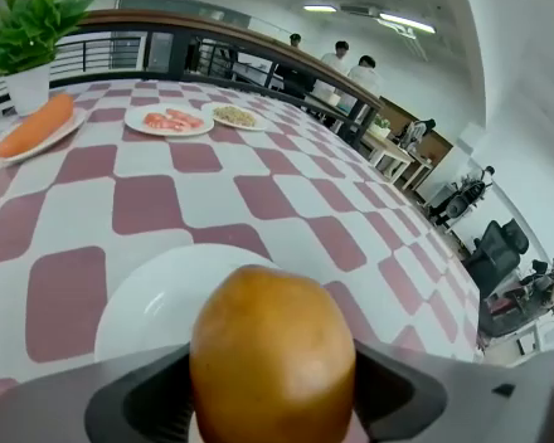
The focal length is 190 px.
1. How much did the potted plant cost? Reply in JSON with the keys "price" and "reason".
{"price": null, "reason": "The photo doesn't show what the plant cost, so I can't tell."}
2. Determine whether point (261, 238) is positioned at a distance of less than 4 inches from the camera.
No.
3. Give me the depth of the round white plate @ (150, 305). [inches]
4.1 inches.
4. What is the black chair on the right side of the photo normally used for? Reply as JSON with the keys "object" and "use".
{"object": "black chair", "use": "sitting on"}
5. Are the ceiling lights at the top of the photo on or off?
The ceiling lights are on.
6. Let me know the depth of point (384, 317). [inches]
7.1 inches.
